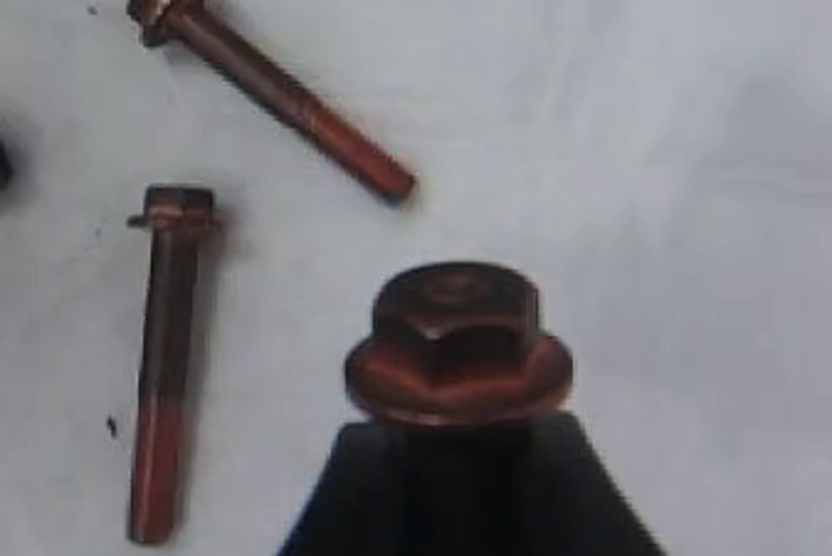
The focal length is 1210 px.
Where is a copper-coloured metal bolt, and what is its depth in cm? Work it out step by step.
Pixel: (178, 216)
Opposite edges: (174, 186), (174, 530)
Span in pixels = 530 - 186 = 344 px
True span ≈ 7.0 cm
Distance = focal length × true span / span in pixels = 1210 × 7.0 / 344 = 24.6 cm
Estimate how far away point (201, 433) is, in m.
0.251
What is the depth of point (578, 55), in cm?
26.3
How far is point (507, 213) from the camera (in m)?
0.258
